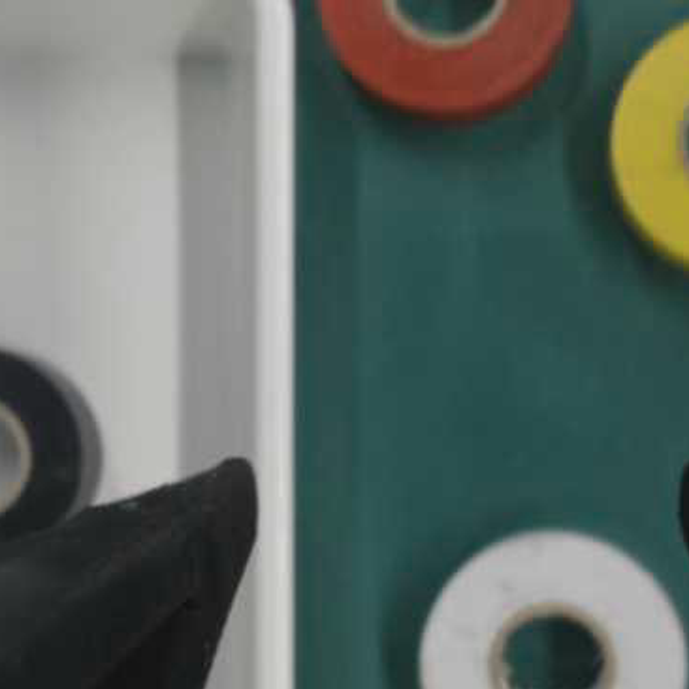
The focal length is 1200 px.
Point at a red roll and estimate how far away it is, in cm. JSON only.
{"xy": [462, 76], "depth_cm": 34.4}
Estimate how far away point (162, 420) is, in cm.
36.6
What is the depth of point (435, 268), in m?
0.364
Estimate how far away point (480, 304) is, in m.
0.364
